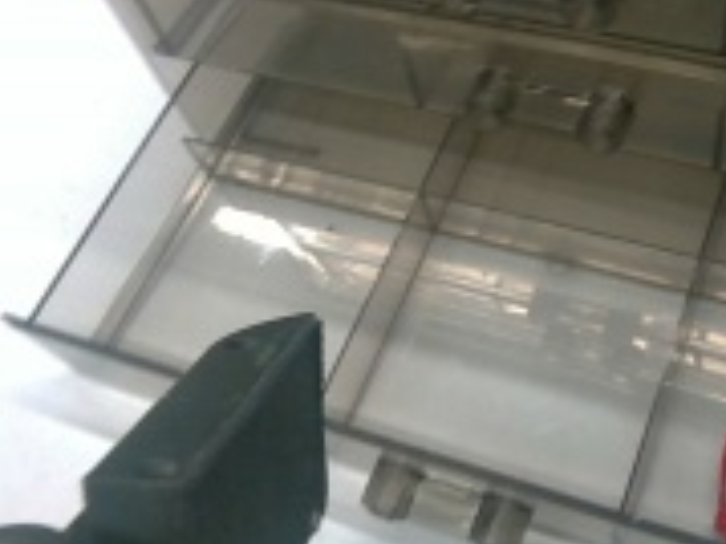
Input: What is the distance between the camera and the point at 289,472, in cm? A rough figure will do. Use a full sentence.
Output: From the viewpoint of this photo, the point at 289,472 is 9 cm away.
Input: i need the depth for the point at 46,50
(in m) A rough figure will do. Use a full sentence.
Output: The range from the camera to the point at 46,50 is 0.33 m.
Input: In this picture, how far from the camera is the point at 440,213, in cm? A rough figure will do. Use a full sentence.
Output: Looking through the camera, the point at 440,213 is about 24 cm away.
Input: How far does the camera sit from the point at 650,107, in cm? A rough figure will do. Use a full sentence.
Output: The depth of the point at 650,107 is 18 cm.
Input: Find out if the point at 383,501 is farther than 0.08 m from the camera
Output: yes
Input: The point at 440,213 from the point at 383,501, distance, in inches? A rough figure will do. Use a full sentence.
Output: The direct distance between the point at 440,213 and the point at 383,501 works out to 3 in.
